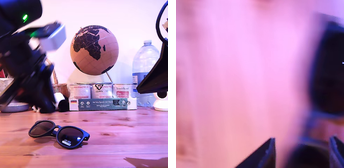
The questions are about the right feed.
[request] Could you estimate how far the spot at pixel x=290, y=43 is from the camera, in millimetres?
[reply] 215mm, roughly.
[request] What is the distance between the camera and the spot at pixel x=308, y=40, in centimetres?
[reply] 20.4cm from the camera.
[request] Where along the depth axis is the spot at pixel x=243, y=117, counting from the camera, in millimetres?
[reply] Looks like 249mm.
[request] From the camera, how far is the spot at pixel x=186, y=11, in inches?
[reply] The camera is 11.5in from the spot at pixel x=186, y=11.
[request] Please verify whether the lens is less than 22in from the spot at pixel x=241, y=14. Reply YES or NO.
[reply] YES
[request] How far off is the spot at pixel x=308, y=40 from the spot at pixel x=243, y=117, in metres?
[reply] About 0.090m, straight-line.
